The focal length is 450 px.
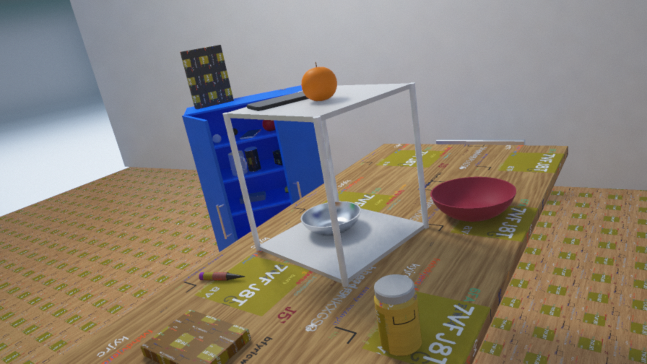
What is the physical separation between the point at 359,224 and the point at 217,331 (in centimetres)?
43.5

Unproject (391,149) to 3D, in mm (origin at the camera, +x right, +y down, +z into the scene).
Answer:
(244, -119, 1616)

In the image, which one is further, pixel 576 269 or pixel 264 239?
pixel 576 269

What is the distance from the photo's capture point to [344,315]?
2.466 ft

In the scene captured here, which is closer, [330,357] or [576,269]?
[330,357]

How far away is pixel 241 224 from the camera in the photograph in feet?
8.645

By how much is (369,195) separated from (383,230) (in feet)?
0.808

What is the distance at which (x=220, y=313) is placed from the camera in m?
0.818

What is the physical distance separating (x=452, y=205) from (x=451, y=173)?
0.244 meters

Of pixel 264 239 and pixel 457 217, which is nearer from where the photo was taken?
pixel 457 217

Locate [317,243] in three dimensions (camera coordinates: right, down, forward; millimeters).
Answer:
(-14, 137, 993)

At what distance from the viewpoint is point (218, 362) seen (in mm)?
676

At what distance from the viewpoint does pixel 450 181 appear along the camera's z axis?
3.569 feet

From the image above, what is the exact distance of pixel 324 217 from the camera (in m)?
1.090

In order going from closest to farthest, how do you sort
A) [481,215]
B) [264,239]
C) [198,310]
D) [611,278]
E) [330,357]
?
[330,357] → [198,310] → [481,215] → [264,239] → [611,278]

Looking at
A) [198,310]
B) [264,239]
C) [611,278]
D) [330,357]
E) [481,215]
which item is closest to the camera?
[330,357]

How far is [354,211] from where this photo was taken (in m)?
1.063

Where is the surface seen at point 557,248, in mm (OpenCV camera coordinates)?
(1166, 330, 2229)

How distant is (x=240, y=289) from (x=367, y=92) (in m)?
0.464

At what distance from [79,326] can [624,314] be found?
2.487 meters

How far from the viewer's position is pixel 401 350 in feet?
2.068

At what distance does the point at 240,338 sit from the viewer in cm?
71.2

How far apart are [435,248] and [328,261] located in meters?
0.219
